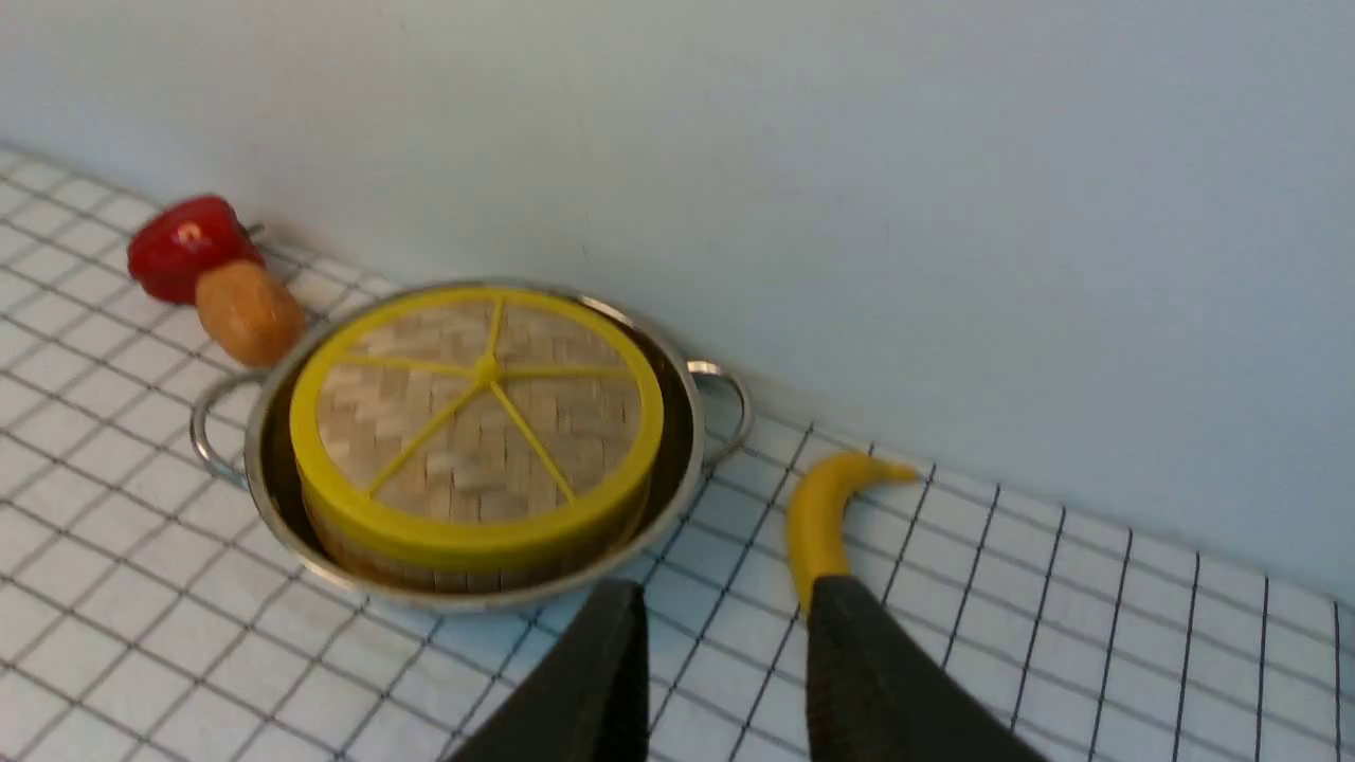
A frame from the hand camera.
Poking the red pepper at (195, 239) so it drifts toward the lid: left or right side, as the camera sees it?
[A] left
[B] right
A
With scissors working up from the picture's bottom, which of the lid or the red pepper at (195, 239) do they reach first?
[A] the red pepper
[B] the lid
B
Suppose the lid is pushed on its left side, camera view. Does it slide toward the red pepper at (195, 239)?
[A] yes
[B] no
B
